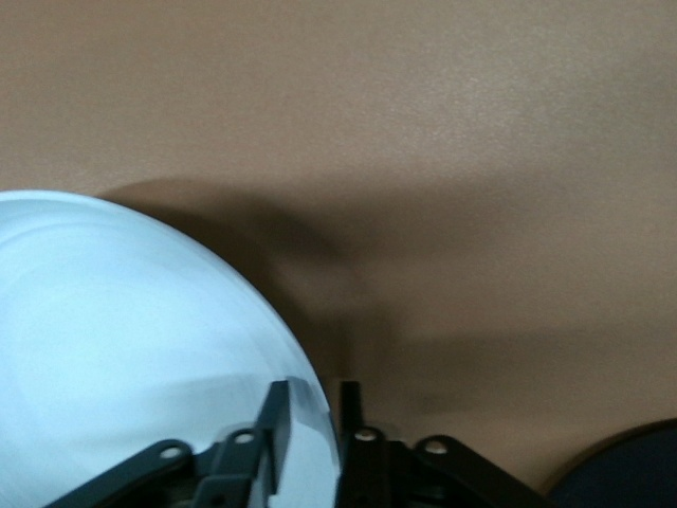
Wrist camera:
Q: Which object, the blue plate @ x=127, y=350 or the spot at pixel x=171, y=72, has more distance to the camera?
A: The blue plate @ x=127, y=350.
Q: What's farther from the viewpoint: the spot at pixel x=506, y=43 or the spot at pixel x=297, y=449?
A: The spot at pixel x=297, y=449.
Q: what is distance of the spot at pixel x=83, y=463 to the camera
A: 18.8 cm.
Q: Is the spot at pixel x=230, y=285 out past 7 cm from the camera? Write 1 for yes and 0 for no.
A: 1
